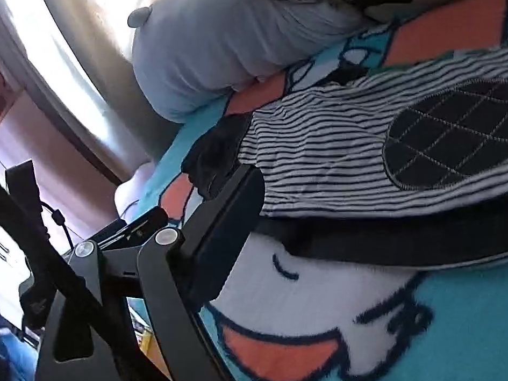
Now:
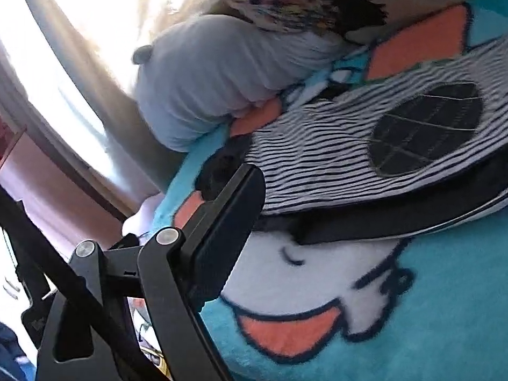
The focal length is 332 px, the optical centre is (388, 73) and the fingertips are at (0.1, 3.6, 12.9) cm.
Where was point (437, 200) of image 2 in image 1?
[469, 229]
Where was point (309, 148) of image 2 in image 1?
[313, 140]
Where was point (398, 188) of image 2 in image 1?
[420, 207]
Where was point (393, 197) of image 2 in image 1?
[414, 218]
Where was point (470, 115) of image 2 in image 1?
out of view
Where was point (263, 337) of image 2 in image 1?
[246, 355]
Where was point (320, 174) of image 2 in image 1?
[325, 175]
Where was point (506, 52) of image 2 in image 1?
out of view
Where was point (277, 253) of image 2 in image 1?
[268, 260]
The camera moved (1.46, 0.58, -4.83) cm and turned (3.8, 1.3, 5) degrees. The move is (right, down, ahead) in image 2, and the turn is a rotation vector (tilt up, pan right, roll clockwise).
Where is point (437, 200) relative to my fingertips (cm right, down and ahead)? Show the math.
Match in image 1: (469, 229)
Lens distortion: too large to triangulate
Depth ~ 19.9 cm
Right of the camera ~ 3.1 cm
Down from the camera ~ 8.1 cm
Offset = (right, down, depth) - fingertips = (3.1, 8.1, 19.9) - (0.1, 3.6, 12.9) = (3.0, 4.5, 7.0) cm
Between the fingers? no
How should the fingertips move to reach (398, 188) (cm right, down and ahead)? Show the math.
Match in image 1: (420, 207)
Lens distortion: small
With the camera's turn undone = (420, 207) rotated by (-3.8, -1.3, -5) degrees = (426, 230)
Disparity in y = 230 - 188 = 42 px
Pixels from centre = 230 - 73 = 157 px
Depth = (focal length * move down - pixels from centre * move ahead) / disparity = (332 * 0.58 - 157 * (-4.83)) / 42 = (192.56 - (-758.31)) / 42 = 950.87 / 42 = 22.6 cm
Right of the camera ~ 0.7 cm
Down from the camera ~ 8.2 cm
Offset = (right, down, depth) - fingertips = (0.7, 8.2, 22.6) - (0.1, 3.6, 12.9) = (0.6, 4.6, 9.7) cm
Between the fingers? no
